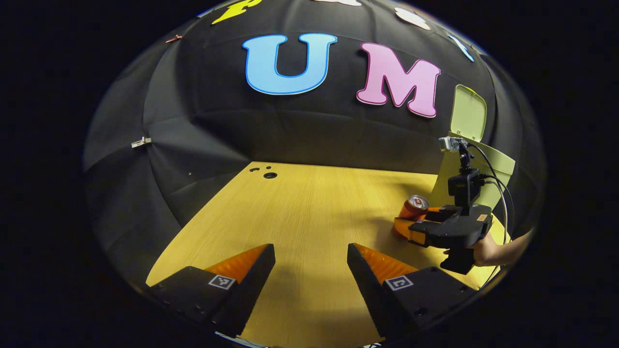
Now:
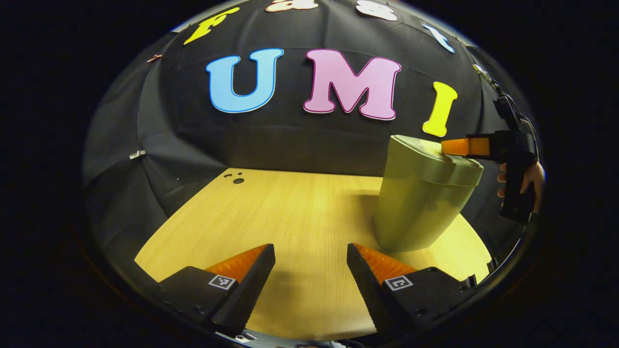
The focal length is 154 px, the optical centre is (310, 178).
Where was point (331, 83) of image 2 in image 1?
[384, 76]
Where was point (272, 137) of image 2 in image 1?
[317, 126]
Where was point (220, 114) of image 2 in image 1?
[256, 96]
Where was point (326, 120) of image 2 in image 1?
[376, 112]
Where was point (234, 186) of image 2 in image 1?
[267, 181]
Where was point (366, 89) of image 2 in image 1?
[414, 86]
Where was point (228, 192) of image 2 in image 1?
[263, 188]
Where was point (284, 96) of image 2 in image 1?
[333, 84]
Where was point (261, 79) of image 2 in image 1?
[312, 62]
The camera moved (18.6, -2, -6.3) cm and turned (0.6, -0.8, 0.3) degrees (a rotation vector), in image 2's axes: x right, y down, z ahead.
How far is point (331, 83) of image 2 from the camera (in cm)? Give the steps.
Match in image 1: (384, 76)
Lens distortion: too large to triangulate
Depth by eye ~ 44.6 cm
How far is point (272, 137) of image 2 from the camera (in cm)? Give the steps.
Match in image 1: (317, 126)
Lens distortion: too large to triangulate
Depth by eye ~ 60.2 cm
